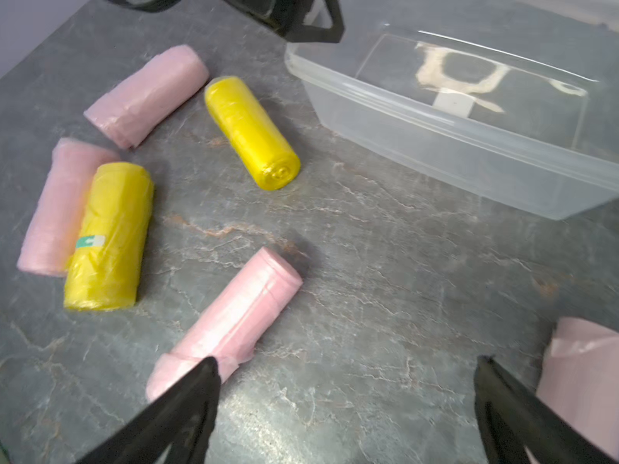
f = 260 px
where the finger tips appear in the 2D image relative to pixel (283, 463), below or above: above
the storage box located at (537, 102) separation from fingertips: 33.9cm
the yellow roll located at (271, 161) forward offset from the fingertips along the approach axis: 19.1cm
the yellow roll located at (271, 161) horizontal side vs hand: left
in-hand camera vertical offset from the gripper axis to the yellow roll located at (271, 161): up 2.8cm
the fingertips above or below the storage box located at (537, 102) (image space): below
